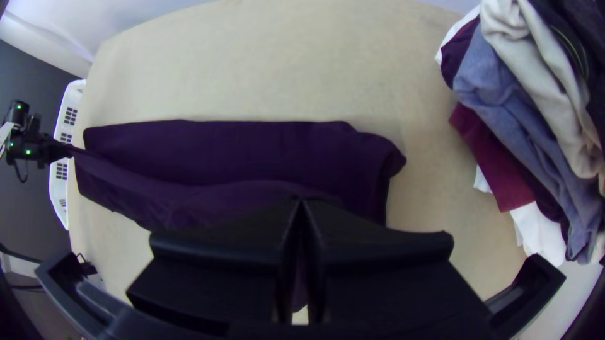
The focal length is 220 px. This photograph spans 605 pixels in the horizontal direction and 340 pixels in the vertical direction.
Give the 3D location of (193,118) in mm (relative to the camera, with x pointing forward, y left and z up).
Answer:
(262, 146, 35)

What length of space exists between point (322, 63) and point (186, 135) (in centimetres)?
18.2

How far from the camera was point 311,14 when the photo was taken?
0.823 ft

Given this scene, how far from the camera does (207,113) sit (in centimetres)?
25.8

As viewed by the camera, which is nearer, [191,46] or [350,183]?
[350,183]

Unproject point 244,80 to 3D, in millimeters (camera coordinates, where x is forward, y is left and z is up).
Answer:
(253, 73, 79)

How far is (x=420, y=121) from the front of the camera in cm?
20.3

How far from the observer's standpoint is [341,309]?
2.9cm

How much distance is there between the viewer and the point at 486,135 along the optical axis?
5.38 inches

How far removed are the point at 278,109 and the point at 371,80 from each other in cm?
10.7

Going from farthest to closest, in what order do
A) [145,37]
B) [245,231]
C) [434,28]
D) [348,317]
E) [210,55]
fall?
[145,37] > [210,55] > [434,28] > [245,231] > [348,317]

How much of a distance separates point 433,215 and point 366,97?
144 mm

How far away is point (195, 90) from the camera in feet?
0.882

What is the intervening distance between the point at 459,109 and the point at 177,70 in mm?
381

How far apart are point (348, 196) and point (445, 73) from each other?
5.41 inches

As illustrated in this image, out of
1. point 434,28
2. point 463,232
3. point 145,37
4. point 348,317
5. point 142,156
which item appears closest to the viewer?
point 348,317

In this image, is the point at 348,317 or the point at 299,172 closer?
the point at 348,317

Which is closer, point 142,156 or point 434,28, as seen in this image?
point 434,28

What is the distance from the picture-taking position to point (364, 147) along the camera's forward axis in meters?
0.194

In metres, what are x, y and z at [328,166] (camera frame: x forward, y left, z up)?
(0.200, -0.024, -0.021)

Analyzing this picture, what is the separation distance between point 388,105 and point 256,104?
0.147 meters

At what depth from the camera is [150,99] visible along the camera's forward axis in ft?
0.957

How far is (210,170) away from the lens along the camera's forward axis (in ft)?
0.719
